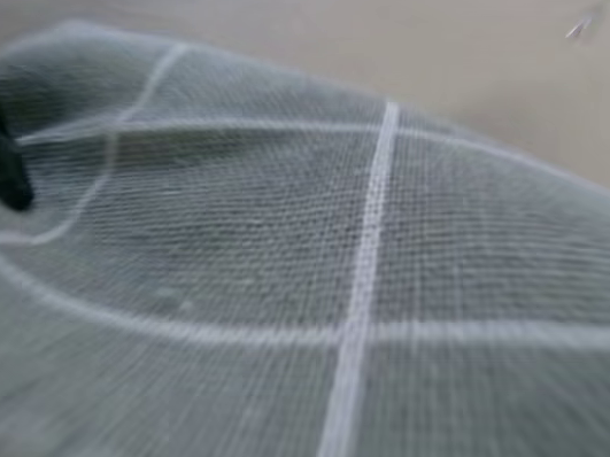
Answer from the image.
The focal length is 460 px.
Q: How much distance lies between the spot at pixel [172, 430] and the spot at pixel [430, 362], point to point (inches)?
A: I'd say 3.1in.
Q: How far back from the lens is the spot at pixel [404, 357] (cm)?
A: That's 12.7cm.
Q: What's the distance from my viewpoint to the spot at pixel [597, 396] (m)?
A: I'd estimate 0.119m.
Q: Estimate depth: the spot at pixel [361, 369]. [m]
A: Its depth is about 0.128m.
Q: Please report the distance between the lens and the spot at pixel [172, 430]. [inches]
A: Somewhere near 5.3in.
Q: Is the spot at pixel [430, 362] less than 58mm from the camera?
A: No
